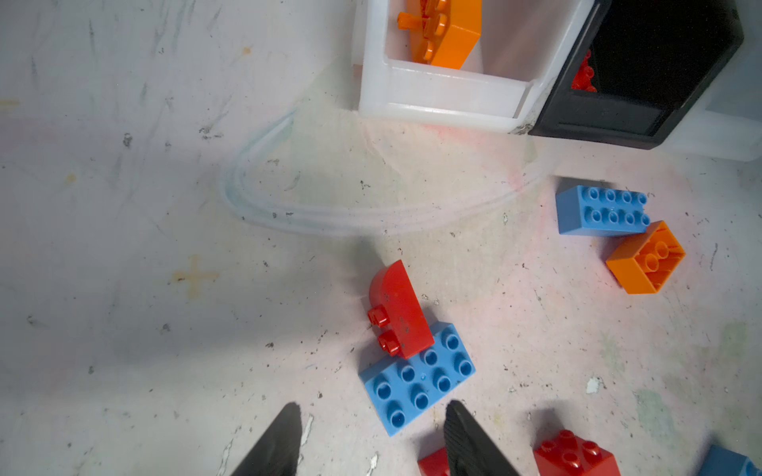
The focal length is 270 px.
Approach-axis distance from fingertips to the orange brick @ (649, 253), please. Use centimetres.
12.5 centimetres.

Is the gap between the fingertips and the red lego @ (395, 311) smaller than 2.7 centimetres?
Nope.

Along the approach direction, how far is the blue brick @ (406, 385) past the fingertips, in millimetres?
43 millimetres.

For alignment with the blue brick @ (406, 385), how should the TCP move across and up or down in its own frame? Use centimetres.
1.9 centimetres to the right; 4.5 centimetres down.

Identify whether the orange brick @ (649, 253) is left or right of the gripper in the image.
Right.

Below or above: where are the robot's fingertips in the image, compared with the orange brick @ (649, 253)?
Below.

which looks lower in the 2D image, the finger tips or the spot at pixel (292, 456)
The spot at pixel (292, 456).

